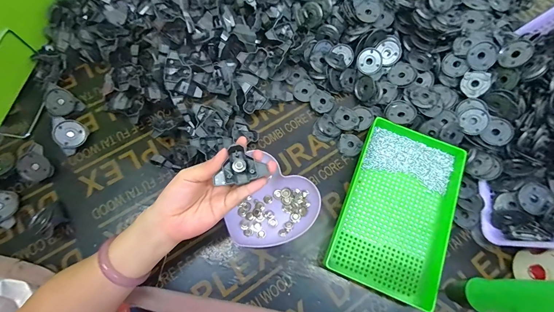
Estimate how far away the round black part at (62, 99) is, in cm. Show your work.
Edges: (44, 105), (85, 105)
Physical size ~ 6.8 cm
Size in pixels = 85 - 44 = 41 px
Focal length ~ 280 px
Depth = focal length * physical size / size in pixels = 280 * 6.8 / 41 = 46.4 cm
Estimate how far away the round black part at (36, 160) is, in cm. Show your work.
Edges: (32, 143), (50, 176)
Physical size ~ 5.8 cm
Size in pixels = sqrt((50 - 32)**2 + (176 - 143)**2) = 38 px
Depth = focal length * physical size / size in pixels = 280 * 5.8 / 38 = 42.7 cm
